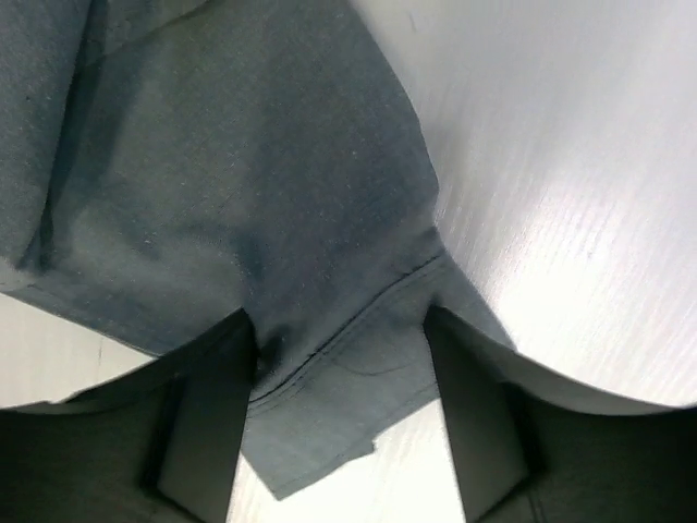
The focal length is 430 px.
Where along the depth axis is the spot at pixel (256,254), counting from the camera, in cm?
Somewhere near 13.8 centimetres.
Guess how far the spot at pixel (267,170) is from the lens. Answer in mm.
I'd say 130 millimetres.
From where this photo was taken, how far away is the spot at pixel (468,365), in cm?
Maybe 10.4 centimetres.
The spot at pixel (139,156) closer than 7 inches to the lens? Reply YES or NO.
YES.
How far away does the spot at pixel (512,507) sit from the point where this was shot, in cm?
The camera is 7.9 centimetres from the spot at pixel (512,507).
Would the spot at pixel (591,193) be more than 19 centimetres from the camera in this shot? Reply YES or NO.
NO.
